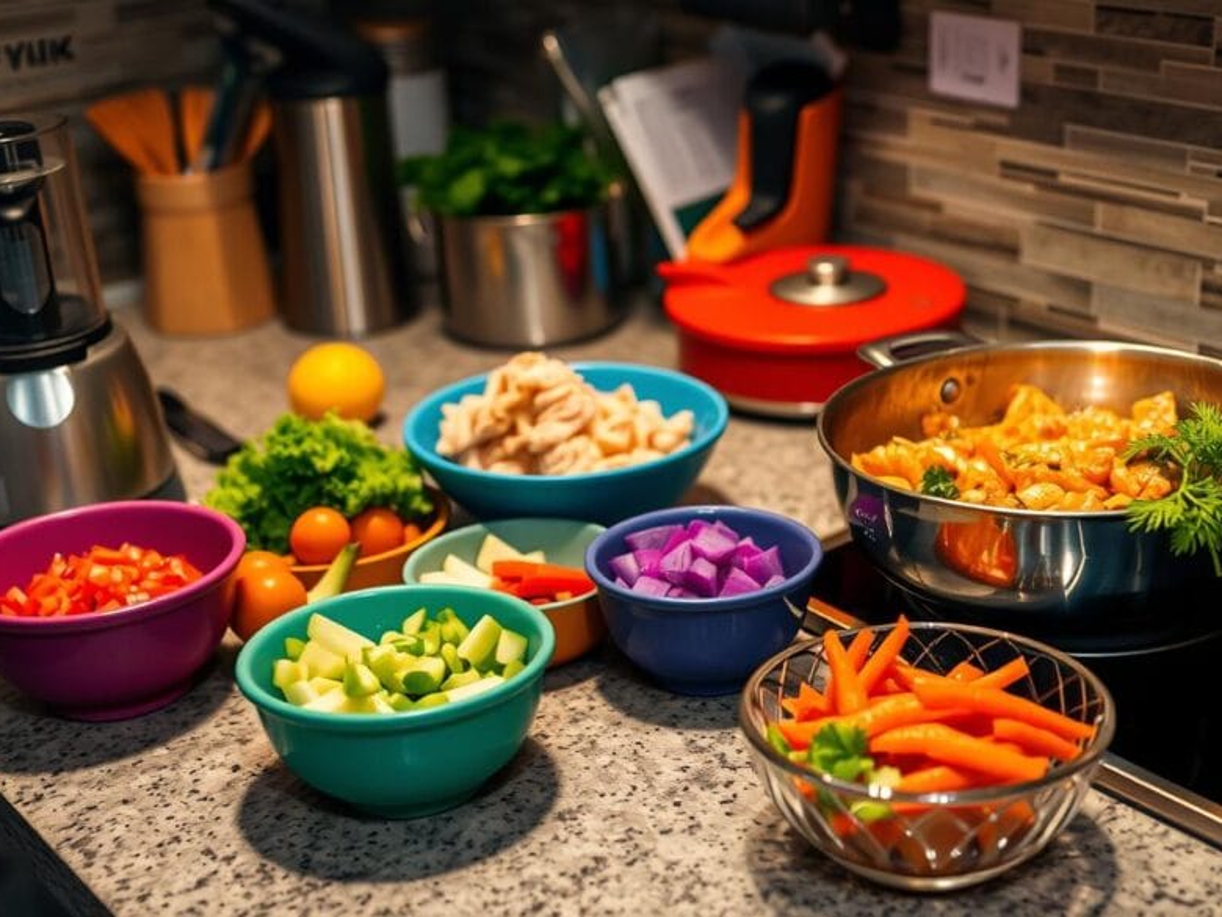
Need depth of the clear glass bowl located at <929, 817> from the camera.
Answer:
119.1 centimetres
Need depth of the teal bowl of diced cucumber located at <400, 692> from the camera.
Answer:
130.1 centimetres
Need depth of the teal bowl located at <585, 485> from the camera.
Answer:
150.9 centimetres
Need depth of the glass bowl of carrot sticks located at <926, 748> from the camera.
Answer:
121.0 centimetres
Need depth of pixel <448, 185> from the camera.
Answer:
190.5 centimetres
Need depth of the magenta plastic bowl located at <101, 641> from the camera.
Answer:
136.0 centimetres
